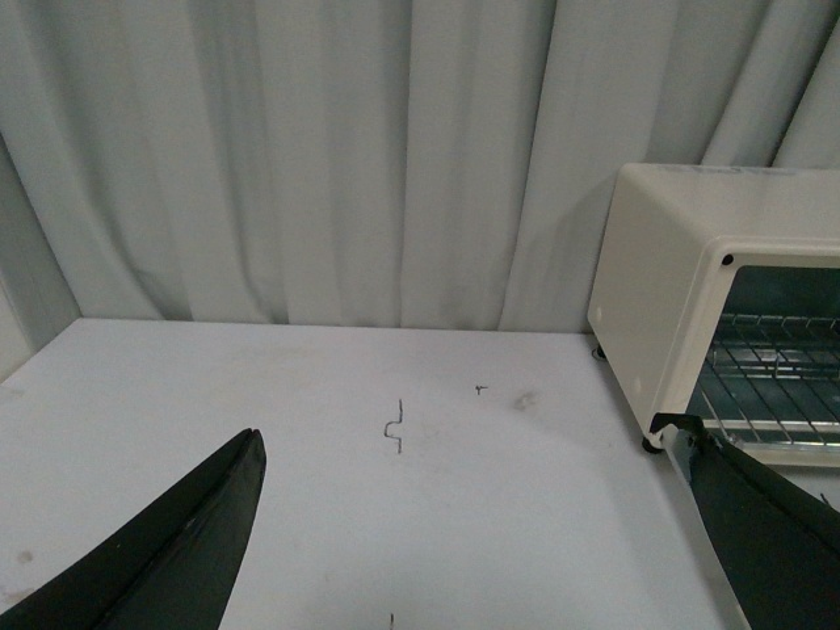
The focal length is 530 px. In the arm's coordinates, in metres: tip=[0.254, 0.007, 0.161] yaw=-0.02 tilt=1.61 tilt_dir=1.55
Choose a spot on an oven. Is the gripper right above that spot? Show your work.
Oven: at (683, 302)
Going straight down, the gripper lands: below the image
Offset right in the image ≈ 0.184 m
Offset up in the image ≈ 0.255 m
Image right, in the arm's axes = (cos(yaw), sin(yaw)) = (cos(-0.02), sin(-0.02)) = (1.000, -0.020)
Image up, in the arm's axes = (-sin(yaw), cos(yaw)) = (0.020, 1.000)
Move = offset right · image right + offset up · image up = 0.184 · (1.000, -0.020) + 0.255 · (0.020, 1.000) = (0.189, 0.251) m
Goal = tip + move = (0.254, 0.007) + (0.189, 0.251) = (0.443, 0.258) m
Distance to move = √(0.189² + 0.251²) = 0.314 m
Lined up (within 0.02 m)? 0.314 ≥ 0.02, so no
